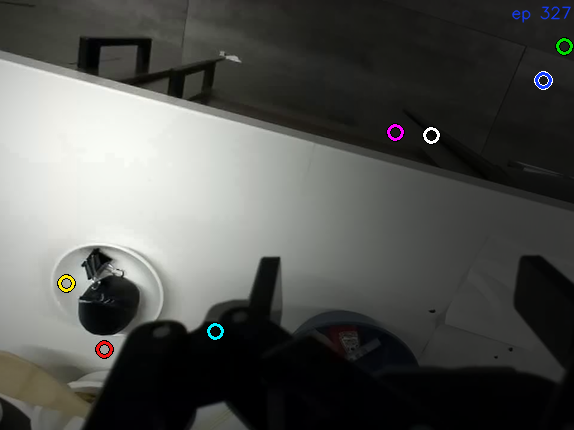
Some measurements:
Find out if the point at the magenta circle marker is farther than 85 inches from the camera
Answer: Nope
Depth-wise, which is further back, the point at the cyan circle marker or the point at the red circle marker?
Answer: The point at the red circle marker
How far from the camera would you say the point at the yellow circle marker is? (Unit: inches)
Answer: 19.7 inches
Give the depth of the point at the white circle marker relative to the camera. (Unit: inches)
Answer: 44.1 inches
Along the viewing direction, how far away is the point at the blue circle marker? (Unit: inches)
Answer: 50.3 inches
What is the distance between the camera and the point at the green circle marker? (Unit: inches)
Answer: 48.9 inches
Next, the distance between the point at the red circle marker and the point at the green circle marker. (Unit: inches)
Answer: 55.5 inches
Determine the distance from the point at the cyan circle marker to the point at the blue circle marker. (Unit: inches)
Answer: 58.0 inches
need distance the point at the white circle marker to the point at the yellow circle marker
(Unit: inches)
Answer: 36.2 inches
